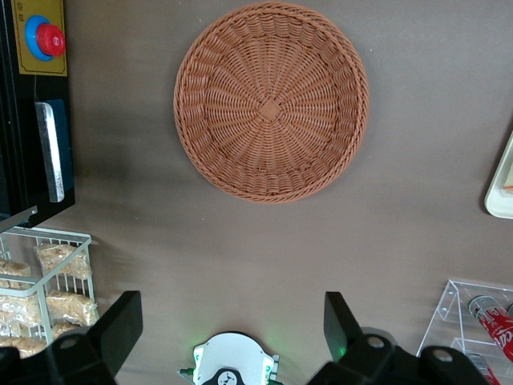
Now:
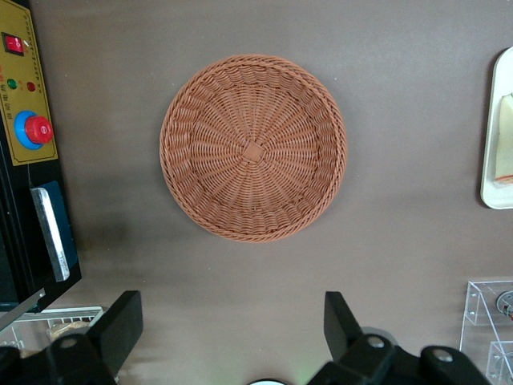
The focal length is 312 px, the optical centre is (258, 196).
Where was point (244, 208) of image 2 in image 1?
[248, 165]
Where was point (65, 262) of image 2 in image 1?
[61, 184]
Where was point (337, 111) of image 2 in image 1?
[365, 84]
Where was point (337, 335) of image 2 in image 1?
on the gripper
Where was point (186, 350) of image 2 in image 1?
[166, 292]
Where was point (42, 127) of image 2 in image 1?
[55, 37]
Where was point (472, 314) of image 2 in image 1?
[444, 309]
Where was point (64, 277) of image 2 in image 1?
[58, 199]
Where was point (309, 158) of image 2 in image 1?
[325, 128]
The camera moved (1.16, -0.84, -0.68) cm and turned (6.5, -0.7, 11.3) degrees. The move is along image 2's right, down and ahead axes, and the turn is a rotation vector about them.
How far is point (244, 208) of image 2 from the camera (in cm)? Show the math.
In image 1: (248, 165)
Lens distortion: small
Corrected for the turn = (248, 165) rotated by (-6.5, 0.7, -11.3) degrees = (249, 202)
Shift in y = 202 − 208 = -6 px, too small to triangulate
Depth by eye ≈ 55.3 cm
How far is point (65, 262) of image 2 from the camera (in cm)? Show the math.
In image 1: (61, 184)
Lens distortion: small
Corrected for the turn = (61, 184) rotated by (-6.5, 0.7, -11.3) degrees = (69, 258)
Shift in x = 69 − 65 = 4 px, too small to triangulate
Depth by eye ≈ 49.5 cm
